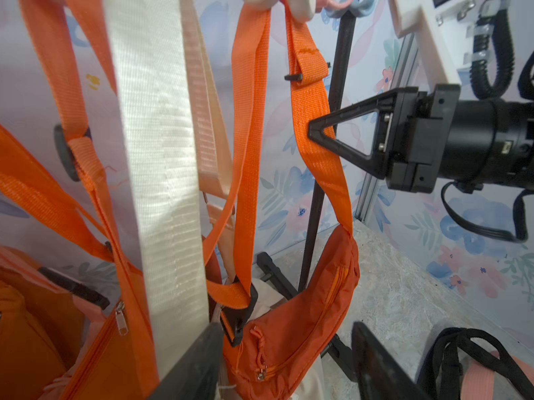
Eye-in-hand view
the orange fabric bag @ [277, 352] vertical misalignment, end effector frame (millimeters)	down by 242
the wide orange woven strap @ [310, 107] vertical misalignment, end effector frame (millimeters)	up by 69
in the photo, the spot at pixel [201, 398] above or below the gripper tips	below
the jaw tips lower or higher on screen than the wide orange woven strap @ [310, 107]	lower
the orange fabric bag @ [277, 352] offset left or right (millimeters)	left by 15
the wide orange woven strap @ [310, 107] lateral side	right
